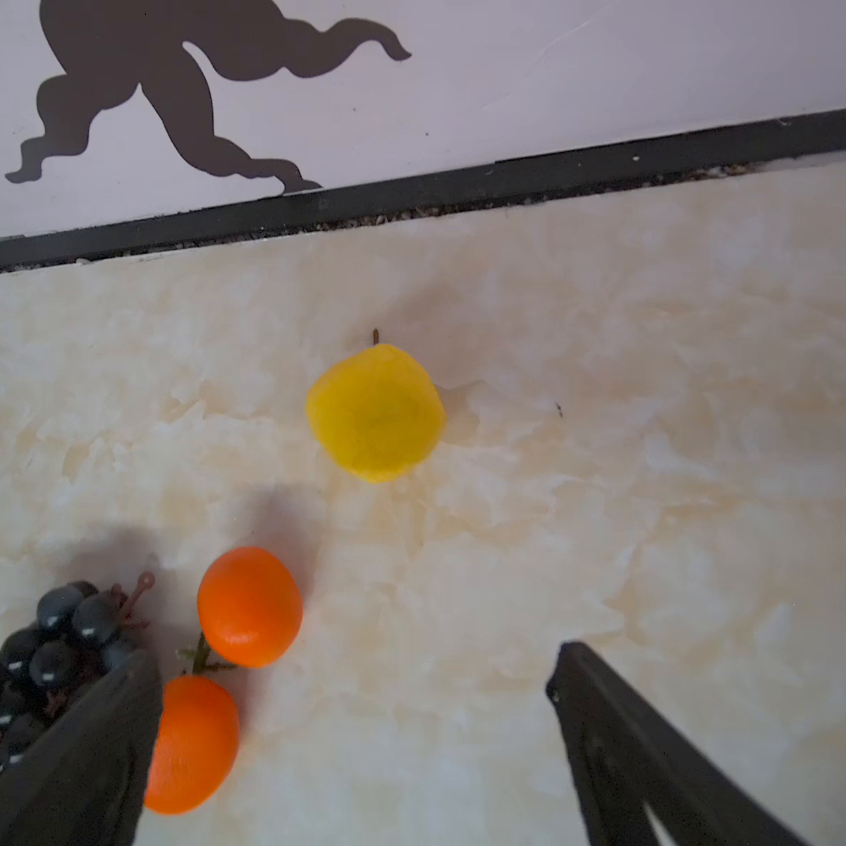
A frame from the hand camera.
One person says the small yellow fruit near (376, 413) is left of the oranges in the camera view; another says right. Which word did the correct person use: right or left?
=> right
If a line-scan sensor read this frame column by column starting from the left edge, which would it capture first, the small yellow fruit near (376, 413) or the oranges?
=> the oranges
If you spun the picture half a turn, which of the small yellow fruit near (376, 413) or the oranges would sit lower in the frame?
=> the small yellow fruit
